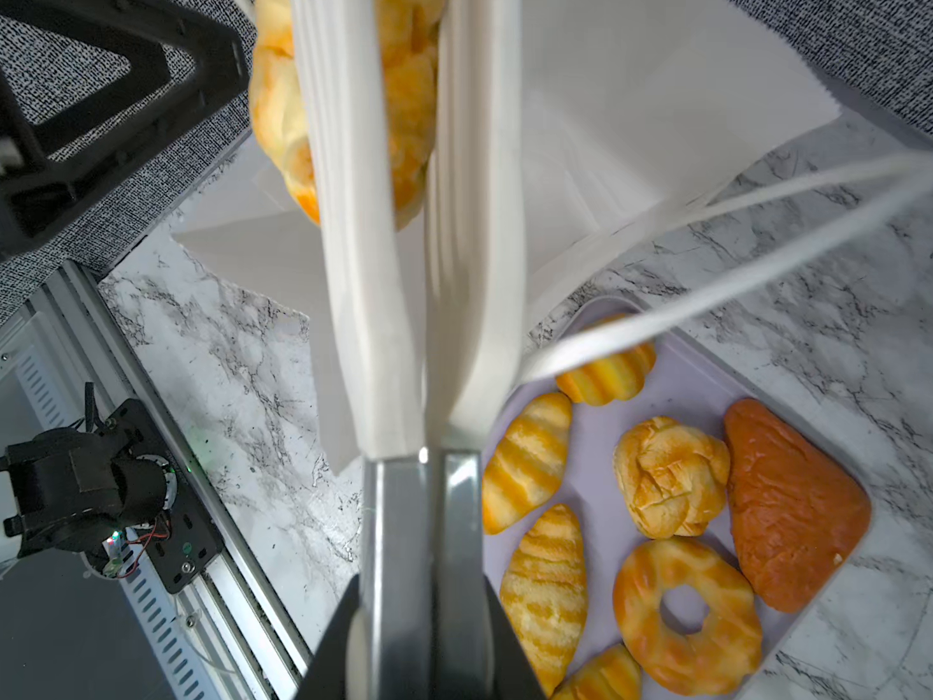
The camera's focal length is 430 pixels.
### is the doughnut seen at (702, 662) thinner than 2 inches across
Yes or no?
no

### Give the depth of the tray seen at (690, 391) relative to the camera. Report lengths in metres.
About 0.379 metres from the camera.

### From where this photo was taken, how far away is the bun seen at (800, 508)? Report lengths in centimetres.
It's about 31.0 centimetres away.

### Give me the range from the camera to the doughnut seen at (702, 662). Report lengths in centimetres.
The depth is 32.0 centimetres.

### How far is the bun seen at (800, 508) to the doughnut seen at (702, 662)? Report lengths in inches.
They're about 5.1 inches apart.

